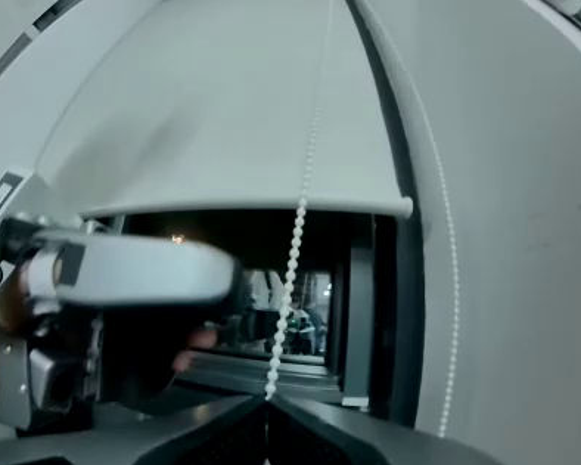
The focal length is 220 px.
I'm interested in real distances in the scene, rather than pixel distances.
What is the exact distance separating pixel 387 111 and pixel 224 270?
366 millimetres

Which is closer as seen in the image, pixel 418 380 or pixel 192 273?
pixel 192 273

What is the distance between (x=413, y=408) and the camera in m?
0.180

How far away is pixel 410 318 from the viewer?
219mm

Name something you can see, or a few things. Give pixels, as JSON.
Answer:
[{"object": "roller blind", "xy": [238, 99]}]

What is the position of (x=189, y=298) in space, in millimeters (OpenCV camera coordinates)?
(-40, 25, 80)

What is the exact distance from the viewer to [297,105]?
319 mm

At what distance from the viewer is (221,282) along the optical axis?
0.287ft

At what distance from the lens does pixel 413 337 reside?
0.692ft

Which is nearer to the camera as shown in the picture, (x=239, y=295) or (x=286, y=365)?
(x=239, y=295)

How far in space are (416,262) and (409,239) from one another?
0.090 ft

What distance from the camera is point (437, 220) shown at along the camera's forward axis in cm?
22.6

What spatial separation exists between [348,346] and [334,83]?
393 mm

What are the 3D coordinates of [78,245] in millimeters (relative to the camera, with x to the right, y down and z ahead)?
(-87, 1, 70)

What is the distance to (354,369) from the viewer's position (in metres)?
0.232

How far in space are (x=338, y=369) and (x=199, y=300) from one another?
0.257 meters

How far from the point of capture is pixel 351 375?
230 mm

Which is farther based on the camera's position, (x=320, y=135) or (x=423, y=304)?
(x=320, y=135)
